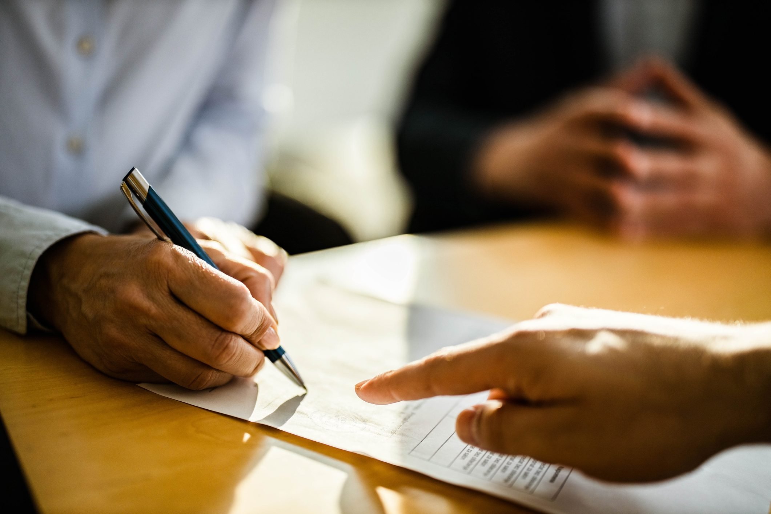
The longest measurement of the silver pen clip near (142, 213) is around 4 cm.
